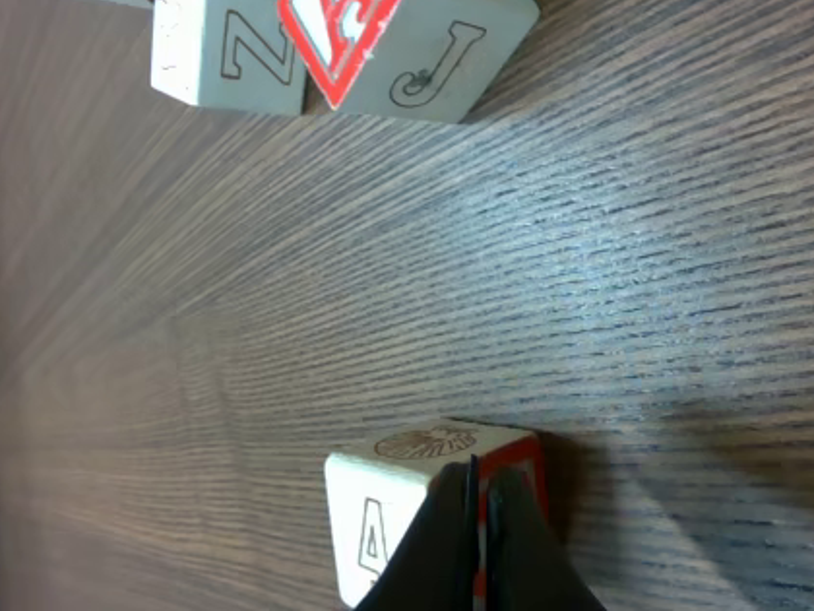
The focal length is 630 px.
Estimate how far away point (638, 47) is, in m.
0.102
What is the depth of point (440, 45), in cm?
10.8
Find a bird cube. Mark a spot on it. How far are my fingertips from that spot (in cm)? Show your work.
Where the fingertips would meet: at (479, 491), depth ≈ 9.5 cm
Bird cube: at (406, 2), depth ≈ 9.6 cm
Forward = object depth − fingertip depth = 9.6 − 9.5 = 0.1 cm
Right of the fingertips ≈ -1.1 cm
Down from the fingertips ≈ -7.4 cm
Distance = √(forward² + right² + down²) = √(0.1² + (-1.1)² + (-7.4)²) = 7.5 cm
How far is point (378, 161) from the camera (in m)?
0.151
